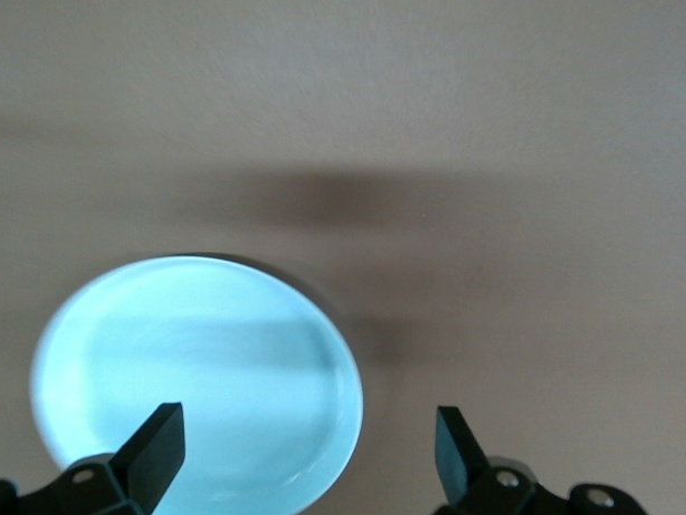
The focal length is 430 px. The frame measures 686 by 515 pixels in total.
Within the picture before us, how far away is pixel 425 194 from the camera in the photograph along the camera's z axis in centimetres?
23.2

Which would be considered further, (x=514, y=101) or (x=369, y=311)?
(x=369, y=311)

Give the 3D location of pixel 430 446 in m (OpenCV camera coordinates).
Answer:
(0.057, 0.123, 0.277)

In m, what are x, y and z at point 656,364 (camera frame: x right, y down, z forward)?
(0.194, 0.066, 0.263)

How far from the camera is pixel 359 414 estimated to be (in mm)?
254

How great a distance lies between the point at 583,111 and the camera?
222mm

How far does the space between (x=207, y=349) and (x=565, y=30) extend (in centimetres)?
25.6

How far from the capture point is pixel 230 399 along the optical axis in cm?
26.2

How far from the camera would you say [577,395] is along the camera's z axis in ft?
0.878

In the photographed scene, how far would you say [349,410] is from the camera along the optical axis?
25.7 centimetres

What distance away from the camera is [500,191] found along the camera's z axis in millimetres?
232

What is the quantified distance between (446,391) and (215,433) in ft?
0.482

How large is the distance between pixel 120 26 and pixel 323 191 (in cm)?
12.7

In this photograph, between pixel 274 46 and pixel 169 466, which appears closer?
pixel 169 466

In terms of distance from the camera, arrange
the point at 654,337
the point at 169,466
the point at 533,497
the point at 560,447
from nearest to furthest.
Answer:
the point at 533,497 < the point at 169,466 < the point at 654,337 < the point at 560,447

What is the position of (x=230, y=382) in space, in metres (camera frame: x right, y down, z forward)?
(-0.068, 0.076, 0.259)

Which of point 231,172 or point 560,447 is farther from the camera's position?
point 560,447

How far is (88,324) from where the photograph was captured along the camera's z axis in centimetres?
24.6

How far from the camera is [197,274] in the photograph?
240 mm

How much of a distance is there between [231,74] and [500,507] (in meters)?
0.211

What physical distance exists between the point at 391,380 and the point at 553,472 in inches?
5.19

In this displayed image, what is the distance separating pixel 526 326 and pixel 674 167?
11.6cm

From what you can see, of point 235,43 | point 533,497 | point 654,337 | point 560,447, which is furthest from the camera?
point 560,447
